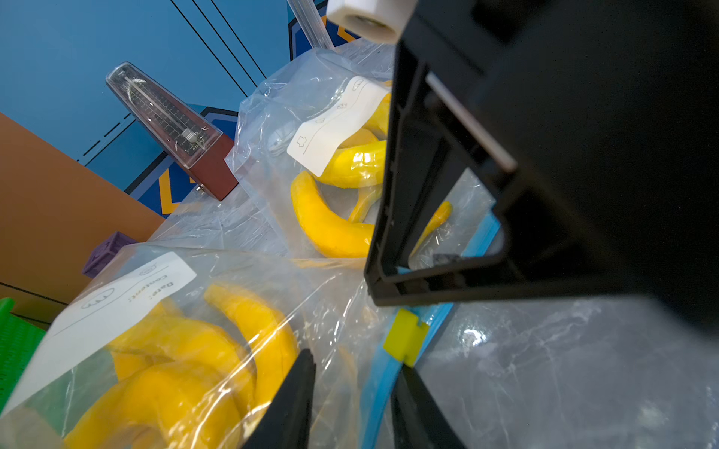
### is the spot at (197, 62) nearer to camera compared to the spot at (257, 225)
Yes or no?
No

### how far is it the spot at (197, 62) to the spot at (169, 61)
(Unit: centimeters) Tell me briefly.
Around 5.1 centimetres, point to point.

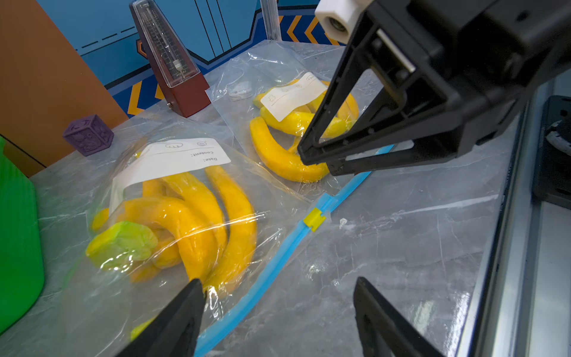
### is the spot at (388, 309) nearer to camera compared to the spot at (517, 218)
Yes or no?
Yes

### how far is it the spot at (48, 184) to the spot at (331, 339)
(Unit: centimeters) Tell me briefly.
Around 56.7 centimetres, point to point.

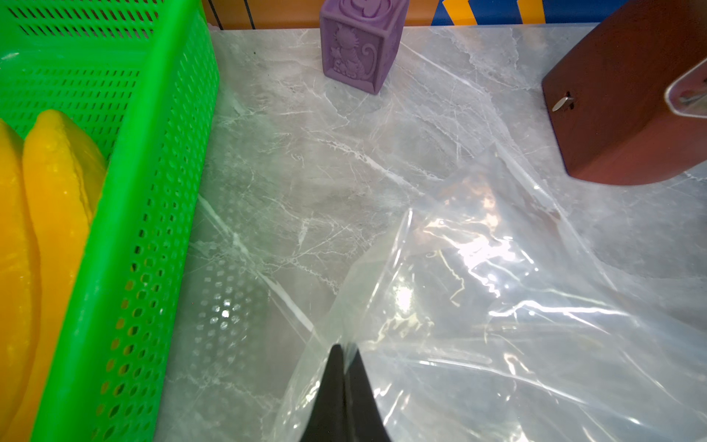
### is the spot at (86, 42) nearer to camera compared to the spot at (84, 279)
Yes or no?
No

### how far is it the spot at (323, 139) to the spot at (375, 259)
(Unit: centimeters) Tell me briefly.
Around 10.6 centimetres, point to point.

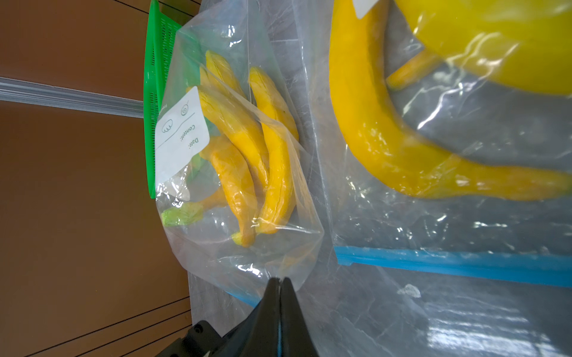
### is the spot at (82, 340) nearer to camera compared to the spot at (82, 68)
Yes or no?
Yes

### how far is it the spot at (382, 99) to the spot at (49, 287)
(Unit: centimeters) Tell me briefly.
Around 75.5 centimetres, point to point.

